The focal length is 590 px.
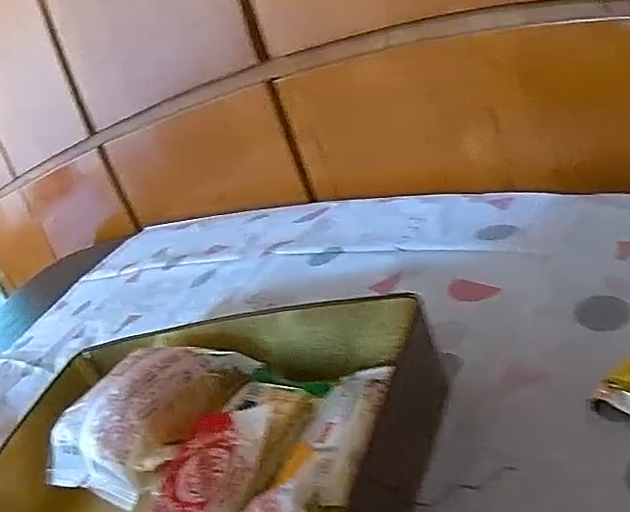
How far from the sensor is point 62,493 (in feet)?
1.173

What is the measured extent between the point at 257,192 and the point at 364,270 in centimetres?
31.8

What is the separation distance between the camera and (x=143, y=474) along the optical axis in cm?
26.2

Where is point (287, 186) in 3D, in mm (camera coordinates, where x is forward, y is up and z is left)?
(688, 81, 34)

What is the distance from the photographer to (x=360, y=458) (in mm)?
191

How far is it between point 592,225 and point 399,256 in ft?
0.466

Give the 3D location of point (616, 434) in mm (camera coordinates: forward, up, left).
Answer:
(224, -75, -130)

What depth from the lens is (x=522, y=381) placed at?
275mm

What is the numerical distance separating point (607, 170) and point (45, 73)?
830 mm

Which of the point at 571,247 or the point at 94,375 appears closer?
the point at 571,247

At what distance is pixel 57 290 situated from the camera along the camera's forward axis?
0.826m

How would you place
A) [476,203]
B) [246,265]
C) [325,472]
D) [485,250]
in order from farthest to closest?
[246,265], [476,203], [485,250], [325,472]

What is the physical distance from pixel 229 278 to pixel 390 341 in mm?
266

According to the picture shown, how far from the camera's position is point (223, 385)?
12.73 inches

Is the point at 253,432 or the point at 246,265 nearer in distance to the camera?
the point at 253,432

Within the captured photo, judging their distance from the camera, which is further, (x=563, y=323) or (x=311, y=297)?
(x=311, y=297)

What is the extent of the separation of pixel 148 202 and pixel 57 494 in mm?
570

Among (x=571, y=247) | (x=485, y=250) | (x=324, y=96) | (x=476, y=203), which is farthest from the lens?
(x=324, y=96)

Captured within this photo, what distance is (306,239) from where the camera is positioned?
53.8 cm

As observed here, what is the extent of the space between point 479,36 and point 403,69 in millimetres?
82

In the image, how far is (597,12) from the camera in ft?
1.301

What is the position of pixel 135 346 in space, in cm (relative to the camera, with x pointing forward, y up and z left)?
(38.4, -5.3, 12.2)

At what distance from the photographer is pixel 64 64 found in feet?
2.697
